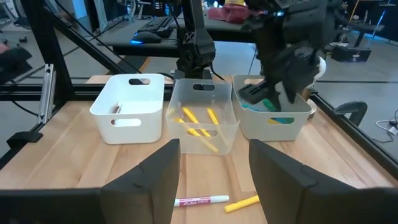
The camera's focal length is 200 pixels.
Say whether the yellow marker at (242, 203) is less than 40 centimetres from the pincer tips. Yes
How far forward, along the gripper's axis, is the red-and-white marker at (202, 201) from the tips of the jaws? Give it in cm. About 15.1 centimetres
